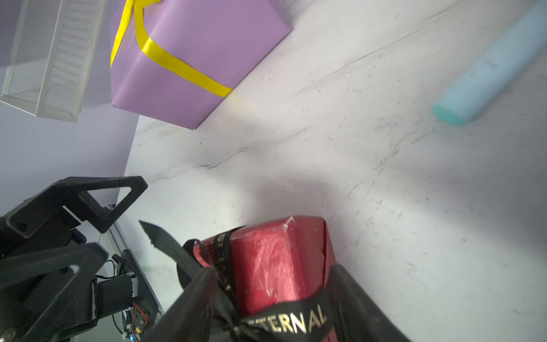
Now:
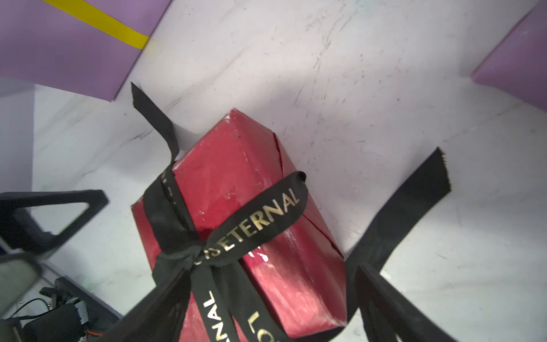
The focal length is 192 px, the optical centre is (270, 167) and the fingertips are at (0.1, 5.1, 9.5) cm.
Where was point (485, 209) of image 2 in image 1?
out of view
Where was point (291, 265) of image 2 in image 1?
out of view
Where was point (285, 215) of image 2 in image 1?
[307, 335]
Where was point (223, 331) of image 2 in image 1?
out of view
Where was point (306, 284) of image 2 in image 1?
out of view
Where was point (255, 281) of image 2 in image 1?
out of view
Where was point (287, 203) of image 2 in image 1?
[313, 322]
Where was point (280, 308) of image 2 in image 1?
out of view
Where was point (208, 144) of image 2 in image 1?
[265, 238]
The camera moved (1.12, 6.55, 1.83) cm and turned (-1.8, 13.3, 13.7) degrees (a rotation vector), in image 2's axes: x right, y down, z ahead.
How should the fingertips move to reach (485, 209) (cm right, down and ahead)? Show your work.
In image 1: out of view, so can't triangulate
Depth by eye ≈ 13.6 cm
Right of the camera ≈ 15.4 cm
Down from the camera ≈ 2.8 cm
From the fingertips = (right, down, depth) - fingertips = (15.4, 2.8, 13.6) - (0.1, 5.1, 9.5) = (15.3, -2.3, 4.1) cm
Would the fingertips close on that exact spot? no
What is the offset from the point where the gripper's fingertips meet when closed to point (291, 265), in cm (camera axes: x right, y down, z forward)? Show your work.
In image 1: out of view, so can't triangulate
Depth by eye ≈ 11.1 cm
Right of the camera ≈ 1.2 cm
Down from the camera ≈ 5.3 cm
From the fingertips = (right, down, depth) - fingertips = (1.2, 5.3, 11.1) - (0.1, 5.1, 9.5) = (1.1, 0.2, 1.6) cm
Would the fingertips close on that exact spot? maybe
